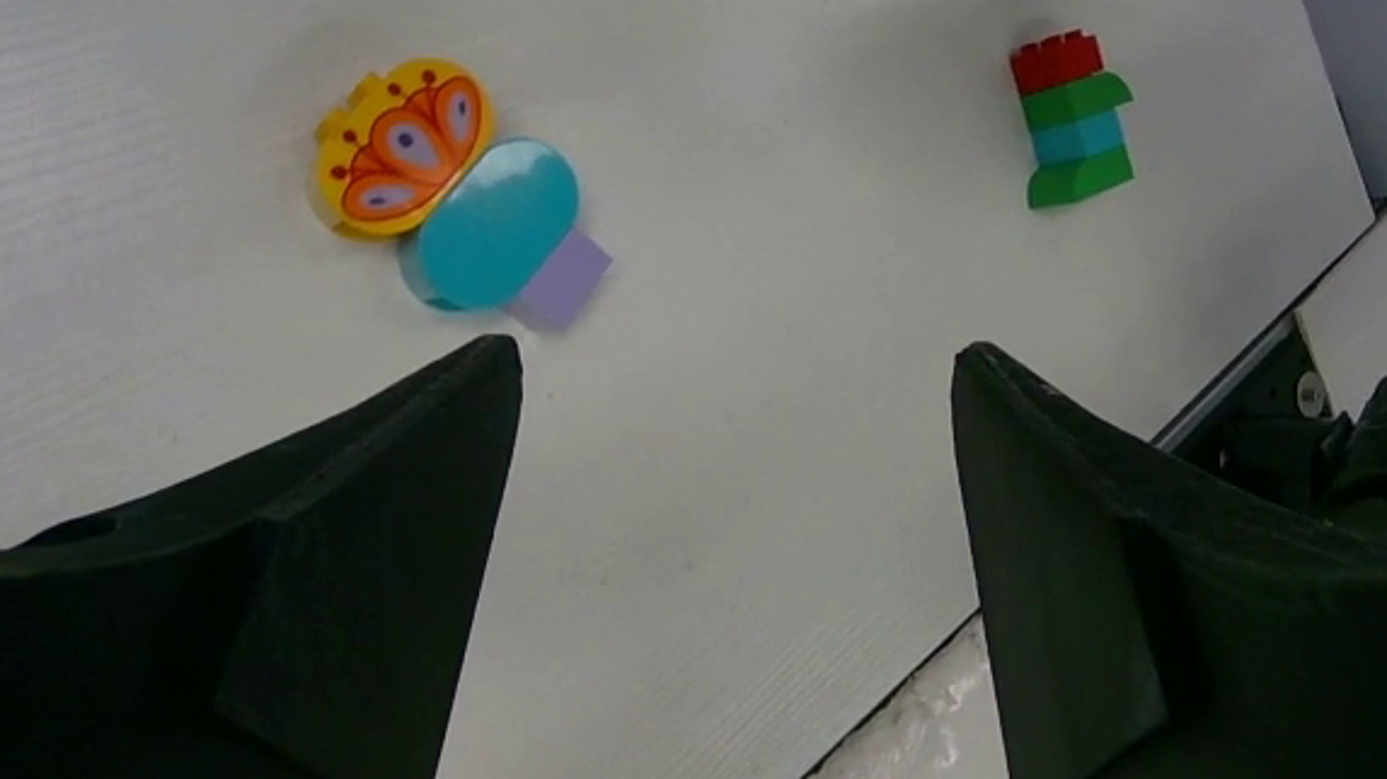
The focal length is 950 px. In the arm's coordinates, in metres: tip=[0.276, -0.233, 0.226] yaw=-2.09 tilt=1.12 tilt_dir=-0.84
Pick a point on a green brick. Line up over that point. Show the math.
Green brick: at (1095, 93)
Going straight down, the gripper lands at: (417, 375)
Offset right in the picture ≈ 0.307 m
Offset up in the picture ≈ 0.142 m
Picture right, in the arm's axes = (cos(yaw), sin(yaw)) = (cos(-2.09), sin(-2.09)) = (-0.496, -0.868)
Picture up, in the arm's axes = (-sin(yaw), cos(yaw)) = (0.868, -0.496)
Move = offset right · picture right + offset up · picture up = 0.307 · (-0.496, -0.868) + 0.142 · (0.868, -0.496) = (-0.029, -0.337) m
Goal = tip + move = (0.276, -0.233) + (-0.029, -0.337) = (0.247, -0.570) m
Length of the move = √((-0.029)² + (-0.337)²) = 0.338 m
Lined up before moving (within 0.02 m)? 0.338 ≥ 0.02, so no
